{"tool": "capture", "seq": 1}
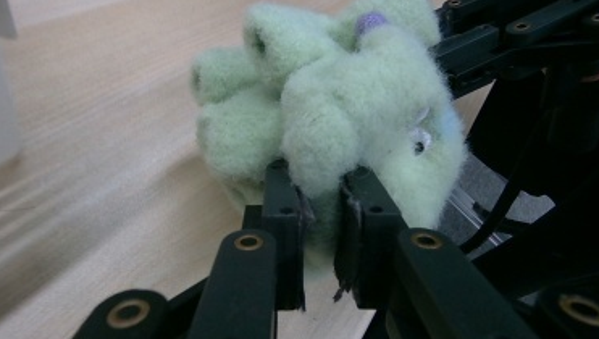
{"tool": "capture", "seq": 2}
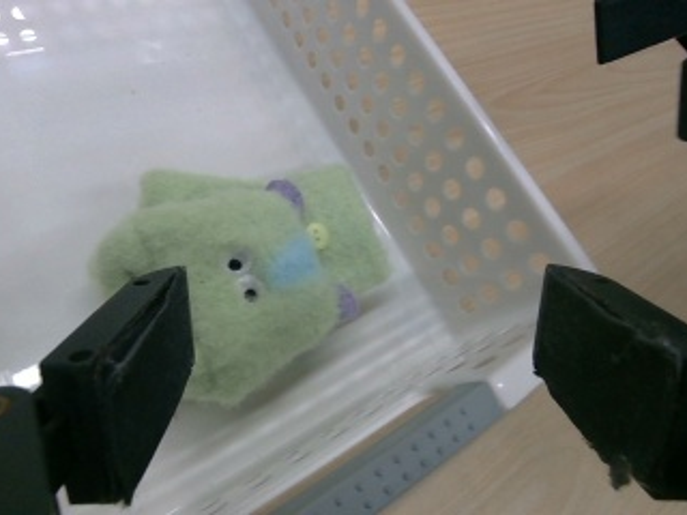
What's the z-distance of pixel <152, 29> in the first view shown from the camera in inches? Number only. 6.7
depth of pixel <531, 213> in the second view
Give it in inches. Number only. 6.9
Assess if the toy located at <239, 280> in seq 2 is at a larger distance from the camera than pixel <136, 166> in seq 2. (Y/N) N
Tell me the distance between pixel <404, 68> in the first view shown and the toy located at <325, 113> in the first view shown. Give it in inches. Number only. 0.9
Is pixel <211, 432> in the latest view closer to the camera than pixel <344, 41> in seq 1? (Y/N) N
